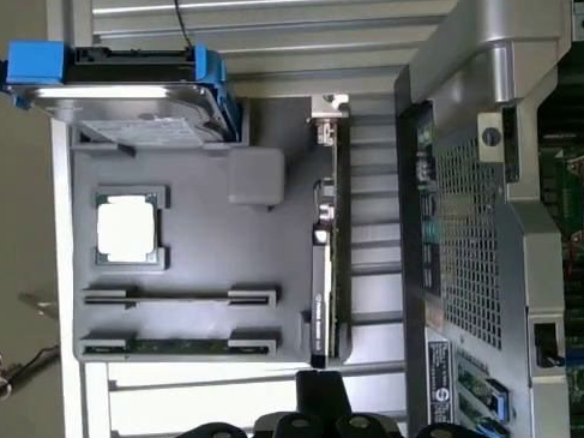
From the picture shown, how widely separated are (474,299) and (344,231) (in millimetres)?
129

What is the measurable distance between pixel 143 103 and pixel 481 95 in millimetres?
172

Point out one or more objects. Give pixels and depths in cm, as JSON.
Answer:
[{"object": "grey tray", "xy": [200, 239], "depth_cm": 37.0}, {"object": "blue caddy", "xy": [103, 83], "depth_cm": 22.3}, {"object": "CPU", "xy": [128, 229], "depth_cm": 35.5}]

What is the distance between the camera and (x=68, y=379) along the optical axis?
0.373m

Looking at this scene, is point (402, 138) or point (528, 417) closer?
point (528, 417)

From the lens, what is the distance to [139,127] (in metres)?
0.290

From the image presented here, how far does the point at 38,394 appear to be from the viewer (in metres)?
1.201

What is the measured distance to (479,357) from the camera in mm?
266

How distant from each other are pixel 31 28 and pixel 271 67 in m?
1.126

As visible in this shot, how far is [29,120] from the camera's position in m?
1.201

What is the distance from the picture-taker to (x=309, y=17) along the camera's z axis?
0.383 metres

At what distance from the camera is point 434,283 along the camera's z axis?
0.338 meters

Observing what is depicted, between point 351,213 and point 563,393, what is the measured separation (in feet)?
0.669

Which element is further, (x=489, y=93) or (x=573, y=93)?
(x=573, y=93)

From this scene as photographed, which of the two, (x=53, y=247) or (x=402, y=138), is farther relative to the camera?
(x=53, y=247)

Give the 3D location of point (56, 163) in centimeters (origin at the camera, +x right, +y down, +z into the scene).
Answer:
(-19.0, -4.5, 37.6)

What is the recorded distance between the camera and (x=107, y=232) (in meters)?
0.355

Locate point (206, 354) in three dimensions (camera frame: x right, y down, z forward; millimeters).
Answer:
(-62, 99, 346)
